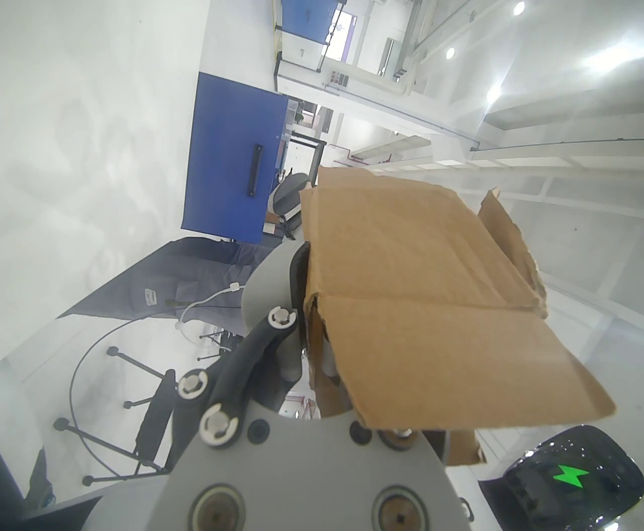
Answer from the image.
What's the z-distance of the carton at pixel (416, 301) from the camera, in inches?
I'd estimate 3.5 inches.

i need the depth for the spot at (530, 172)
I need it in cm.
452.3 centimetres, roughly.

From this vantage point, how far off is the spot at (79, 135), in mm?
230 millimetres, roughly.

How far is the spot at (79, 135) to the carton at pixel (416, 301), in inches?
About 13.6 inches, straight-line.

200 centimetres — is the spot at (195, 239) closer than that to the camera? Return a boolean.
True

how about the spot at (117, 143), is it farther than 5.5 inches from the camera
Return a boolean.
True

